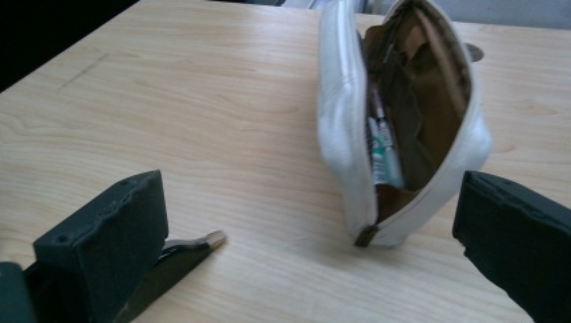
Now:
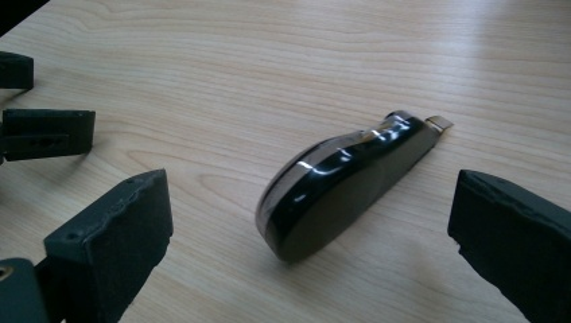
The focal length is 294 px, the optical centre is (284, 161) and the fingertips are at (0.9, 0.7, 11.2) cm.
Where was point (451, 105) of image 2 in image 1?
[234, 221]
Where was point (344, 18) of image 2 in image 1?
[192, 147]
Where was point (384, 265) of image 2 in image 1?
out of view
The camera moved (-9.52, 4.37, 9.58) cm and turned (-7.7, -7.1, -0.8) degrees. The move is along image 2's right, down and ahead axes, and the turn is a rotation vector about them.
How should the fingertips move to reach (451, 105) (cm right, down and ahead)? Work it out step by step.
Same point in image 1: (234, 221)
Lens distortion: small
Corrected for the turn = (234, 221) rotated by (7.7, 7.1, 0.8) degrees = (271, 180)
Shift in x = 271 - 451 = -180 px
Pixels from centre = 271 - 284 = -13 px
Depth = (focal length * move right - pixels from centre * move ahead) / shift = (294 * (-9.52) - (-13) * 9.58) / (-180) = (-2798.88 - (-124.54)) / (-180) = -2674.34 / (-180) = 14.9 cm
Right of the camera = (x - centre x) * depth / focal length = (451 - 284) * 14.9 / 294 = 8.5 cm
Down from the camera = (y - centre y) * depth / focal length = (105 - 161) * 14.9 / 294 = -2.8 cm
From the fingertips = (right, down, depth) - fingertips = (8.5, -2.8, 14.9) - (0.9, 0.7, 11.2) = (7.6, -3.5, 3.7) cm
Between the fingers? no
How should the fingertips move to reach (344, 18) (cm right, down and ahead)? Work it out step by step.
Same point in image 1: (192, 147)
Lens distortion: small
Corrected for the turn = (192, 147) rotated by (7.7, 7.1, 0.8) degrees = (230, 107)
Shift in x = 230 - 344 = -114 px
Pixels from centre = 230 - 284 = -54 px
Depth = (focal length * move right - pixels from centre * move ahead) / shift = (294 * (-9.52) - (-54) * 9.58) / (-114) = (-2798.88 - (-517.32)) / (-114) = -2281.56 / (-114) = 20.0 cm
Right of the camera = (x - centre x) * depth / focal length = (344 - 284) * 20.0 / 294 = 4.1 cm
Down from the camera = (y - centre y) * depth / focal length = (18 - 161) * 20.0 / 294 = -9.7 cm
From the fingertips = (right, down, depth) - fingertips = (4.1, -9.7, 20.0) - (0.9, 0.7, 11.2) = (3.2, -10.4, 8.8) cm
Between the fingers? no
